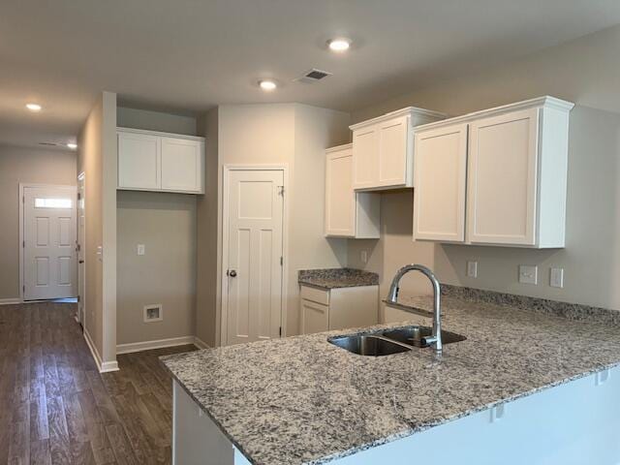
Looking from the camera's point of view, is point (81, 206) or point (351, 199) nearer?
point (351, 199)

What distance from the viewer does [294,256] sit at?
13.8 feet

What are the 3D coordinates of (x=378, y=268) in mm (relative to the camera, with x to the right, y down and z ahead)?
(658, 350, 4129)

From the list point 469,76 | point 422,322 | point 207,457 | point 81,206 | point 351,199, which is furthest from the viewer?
point 81,206

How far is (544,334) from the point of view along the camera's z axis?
2.19 meters

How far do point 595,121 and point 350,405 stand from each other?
232cm

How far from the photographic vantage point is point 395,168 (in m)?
3.31

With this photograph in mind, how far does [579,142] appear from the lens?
261 centimetres

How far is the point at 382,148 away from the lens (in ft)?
11.3

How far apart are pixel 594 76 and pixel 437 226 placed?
128cm

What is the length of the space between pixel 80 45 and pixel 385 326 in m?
2.69

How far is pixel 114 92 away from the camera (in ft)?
13.0

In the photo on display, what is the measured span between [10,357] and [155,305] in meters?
1.48

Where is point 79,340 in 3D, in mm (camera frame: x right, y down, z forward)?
(-2755, 1294, 5129)

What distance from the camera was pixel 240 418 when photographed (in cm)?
120

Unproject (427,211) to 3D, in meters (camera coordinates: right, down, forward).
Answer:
(0.85, -0.15, 3.10)

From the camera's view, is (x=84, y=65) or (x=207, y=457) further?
(x=84, y=65)

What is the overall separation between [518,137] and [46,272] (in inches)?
306

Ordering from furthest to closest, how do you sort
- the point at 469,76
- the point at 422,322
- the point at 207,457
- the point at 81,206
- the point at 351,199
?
the point at 81,206, the point at 351,199, the point at 469,76, the point at 422,322, the point at 207,457

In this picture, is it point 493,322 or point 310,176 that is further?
point 310,176

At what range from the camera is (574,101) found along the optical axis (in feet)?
8.60

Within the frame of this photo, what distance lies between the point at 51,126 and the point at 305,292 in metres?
4.04

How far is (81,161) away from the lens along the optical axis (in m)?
5.63
